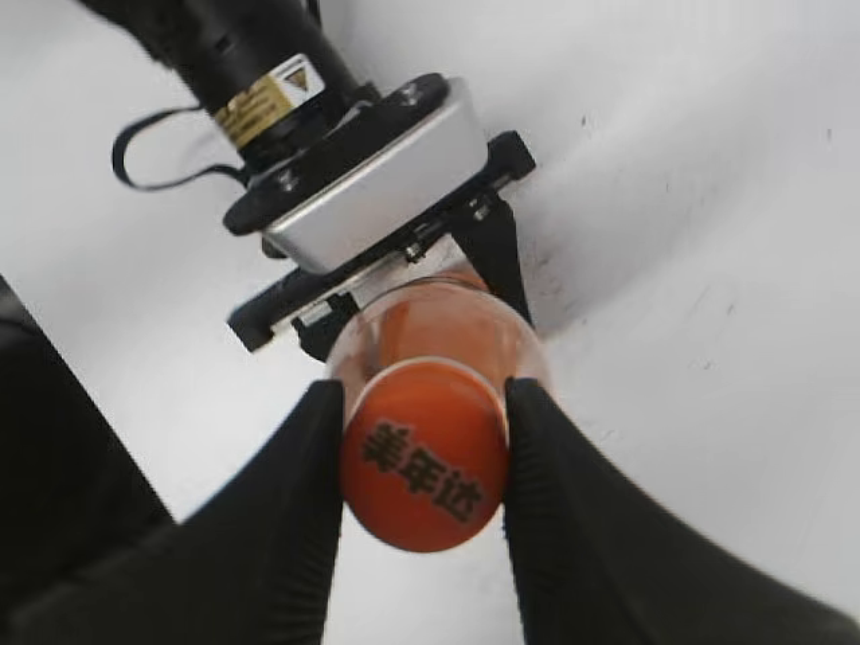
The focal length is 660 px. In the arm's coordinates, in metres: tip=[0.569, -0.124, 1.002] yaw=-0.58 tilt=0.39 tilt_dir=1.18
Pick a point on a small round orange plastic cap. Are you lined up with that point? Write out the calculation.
Small round orange plastic cap: pixel (423, 464)
Spot straight below the gripper: (426, 436)
Offset right in the image ≈ 0.001 m
Offset up in the image ≈ 0.001 m
Image right, in the arm's axes = (cos(yaw), sin(yaw)) = (cos(-0.58), sin(-0.58)) = (0.836, -0.548)
Image up, in the arm's axes = (-sin(yaw), cos(yaw)) = (0.548, 0.836)
Move = offset right × image right + offset up × image up = 0.001 × (0.836, -0.548) + 0.001 × (0.548, 0.836) = (0.001, 0.000) m
Target = tip + move = (0.569, -0.124) + (0.001, 0.000) = (0.570, -0.124) m
Length of the move = √(0.001² + 0.000²) = 0.001 m
Lined up (within 0.02 m)? 0.001 < 0.02, so yes
